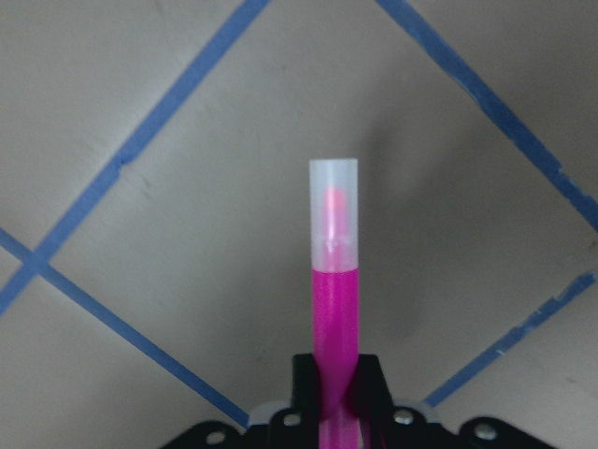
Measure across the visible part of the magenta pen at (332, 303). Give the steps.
Physical span ≈ 1.5 cm
Opposite edges: (313, 304), (357, 303)
Span in pixels = √((357 - 313)² + (304 - 303)²) = 44 px
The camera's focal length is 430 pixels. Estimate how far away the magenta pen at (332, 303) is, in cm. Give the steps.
Distance from the camera = focal length × physical span / span in pixels = 430 × 1.5 / 44 = 14.7 cm
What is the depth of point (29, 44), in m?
0.217
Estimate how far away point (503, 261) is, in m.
0.239
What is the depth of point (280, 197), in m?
0.235
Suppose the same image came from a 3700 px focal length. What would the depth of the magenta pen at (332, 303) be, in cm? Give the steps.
Distance from the camera = focal length × physical span / span in pixels = 3700 × 1.5 / 44 = 126.1 cm
